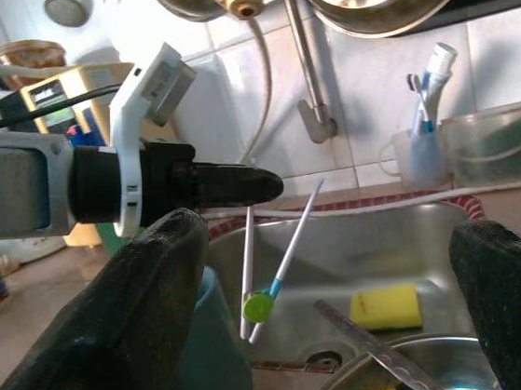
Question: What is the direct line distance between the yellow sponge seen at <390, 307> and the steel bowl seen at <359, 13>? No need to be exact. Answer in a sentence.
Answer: Taking depth into account, the yellow sponge seen at <390, 307> and the steel bowl seen at <359, 13> are 0.40 meters apart.

